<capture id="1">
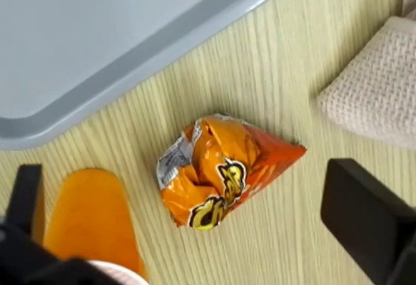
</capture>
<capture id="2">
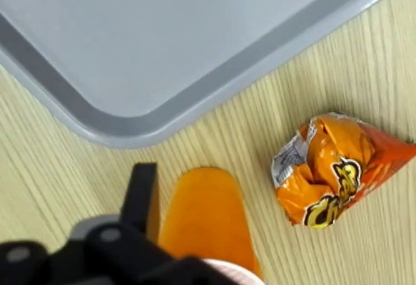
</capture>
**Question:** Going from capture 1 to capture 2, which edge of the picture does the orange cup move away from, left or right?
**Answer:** Left.

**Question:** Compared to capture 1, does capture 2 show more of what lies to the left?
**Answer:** Yes.

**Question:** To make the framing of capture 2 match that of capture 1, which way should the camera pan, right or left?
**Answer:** Right.

